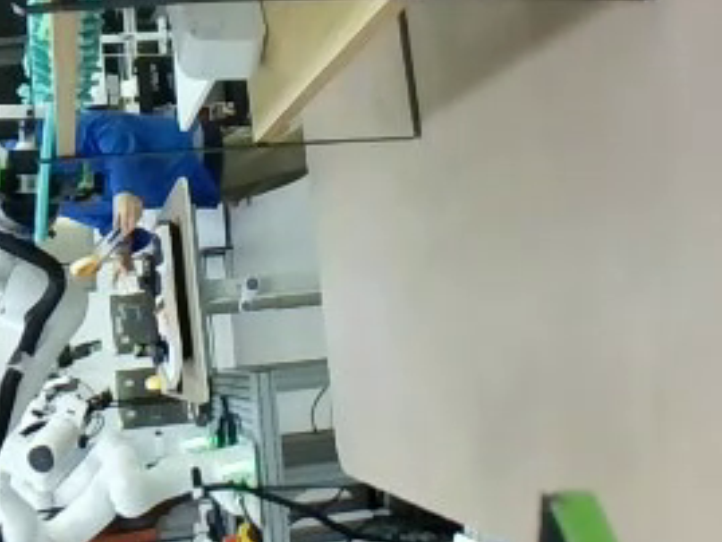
Relative to the camera, the surface at column 264, row 103 sits at a depth of 81 cm.
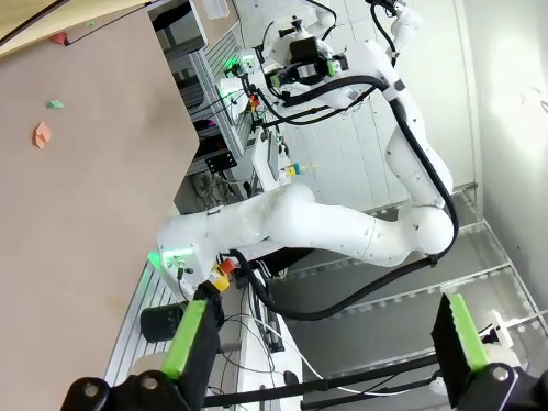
Relative to the camera, the surface at column 446, row 130 sits at a depth of 368 cm.
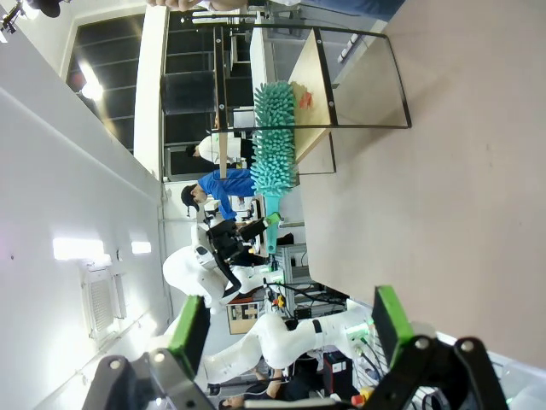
Relative to the camera, the surface at column 95, row 295 sits at a depth of 265 cm.
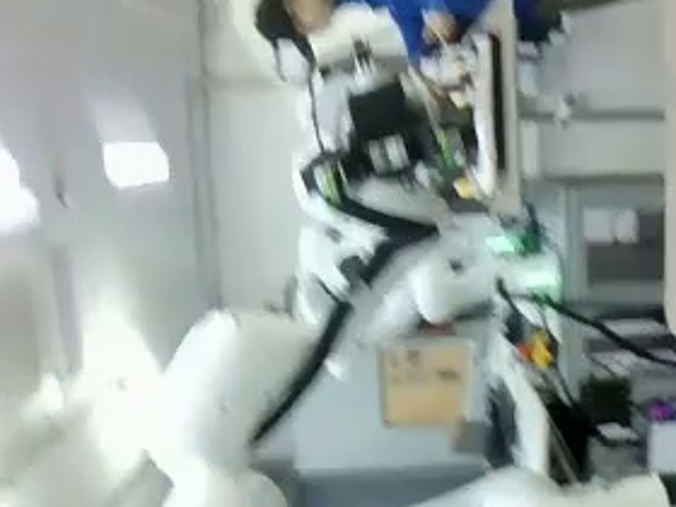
Relative to the camera, the surface at column 47, row 95 sits at a depth of 345 cm.
